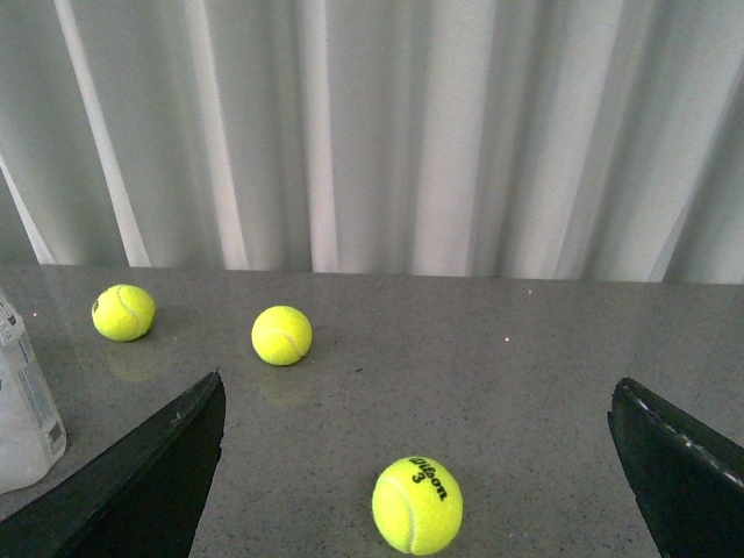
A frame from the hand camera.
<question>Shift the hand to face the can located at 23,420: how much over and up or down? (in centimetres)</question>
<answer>Slide 29.0 centimetres left and 21.1 centimetres down.</answer>
